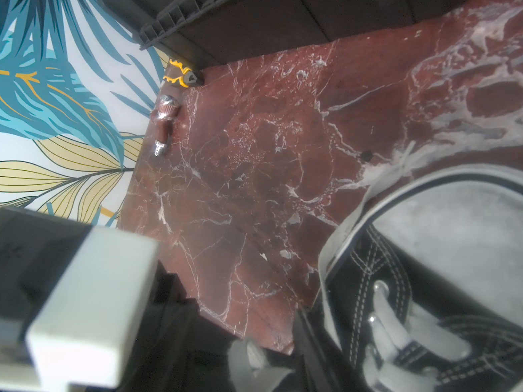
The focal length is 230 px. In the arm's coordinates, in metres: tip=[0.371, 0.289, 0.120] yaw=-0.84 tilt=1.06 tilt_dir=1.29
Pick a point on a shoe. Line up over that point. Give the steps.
Shoe: pixel (443, 303)
Going straight down, the gripper lands at: (243, 317)
Offset right in the image ≈ 0.061 m
Offset up in the image ≈ 0.005 m
Image right, in the arm's axes = (cos(yaw), sin(yaw)) = (cos(-0.84), sin(-0.84)) = (0.667, -0.745)
Image up, in the arm's axes = (-sin(yaw), cos(yaw)) = (0.745, 0.667)
Move = offset right × image right + offset up × image up = 0.061 × (0.667, -0.745) + 0.005 × (0.745, 0.667) = (0.044, -0.042) m
Target = tip + move = (0.371, 0.289) + (0.044, -0.042) = (0.415, 0.247) m
Distance to move = √(0.044² + (-0.042)²) = 0.061 m
Already lined up (within 0.02 m)? 0.061 ≥ 0.02, so no
